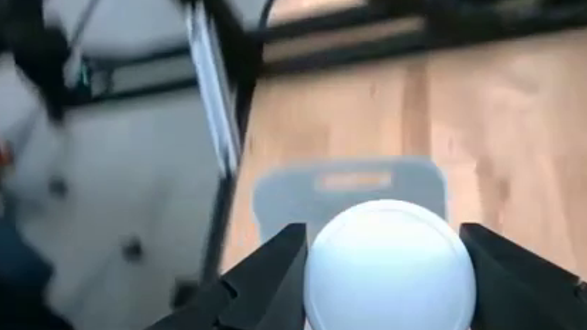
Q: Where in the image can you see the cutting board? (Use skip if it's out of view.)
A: (347, 185)
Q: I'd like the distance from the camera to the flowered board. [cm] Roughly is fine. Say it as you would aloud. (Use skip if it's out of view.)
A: skip
